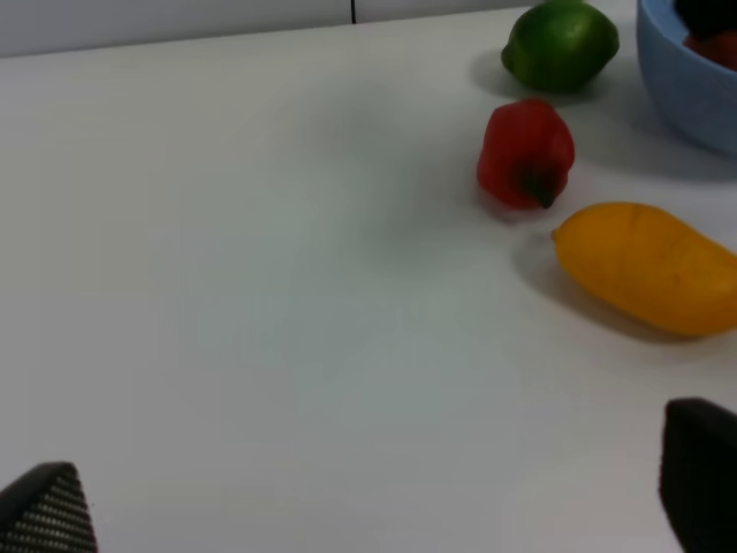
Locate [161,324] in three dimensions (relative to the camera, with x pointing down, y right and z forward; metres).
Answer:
(0.028, -0.110, 0.376)

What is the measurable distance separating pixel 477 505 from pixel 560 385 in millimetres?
75

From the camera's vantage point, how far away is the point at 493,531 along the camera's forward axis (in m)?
0.294

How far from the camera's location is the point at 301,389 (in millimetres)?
345

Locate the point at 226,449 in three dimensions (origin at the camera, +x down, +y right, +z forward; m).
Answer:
(0.082, -0.065, 0.324)

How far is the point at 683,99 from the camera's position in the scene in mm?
415

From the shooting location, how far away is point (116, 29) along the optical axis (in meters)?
0.563

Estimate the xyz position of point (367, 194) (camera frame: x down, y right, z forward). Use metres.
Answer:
(-0.049, 0.000, 0.439)

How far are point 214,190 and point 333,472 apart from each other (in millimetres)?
210

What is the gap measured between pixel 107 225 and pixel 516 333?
0.252 meters

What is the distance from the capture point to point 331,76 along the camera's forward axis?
1.737ft

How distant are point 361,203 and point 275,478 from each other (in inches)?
7.24

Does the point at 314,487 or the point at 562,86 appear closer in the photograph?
the point at 314,487

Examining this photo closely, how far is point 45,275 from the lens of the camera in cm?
40.3

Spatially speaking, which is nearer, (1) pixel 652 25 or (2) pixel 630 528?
(2) pixel 630 528

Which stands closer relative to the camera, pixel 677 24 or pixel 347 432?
pixel 347 432

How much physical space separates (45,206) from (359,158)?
0.200 meters

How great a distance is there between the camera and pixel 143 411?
0.340 metres

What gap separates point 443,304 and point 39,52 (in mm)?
408

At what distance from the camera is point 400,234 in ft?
1.357

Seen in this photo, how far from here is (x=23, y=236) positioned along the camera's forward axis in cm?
42.6
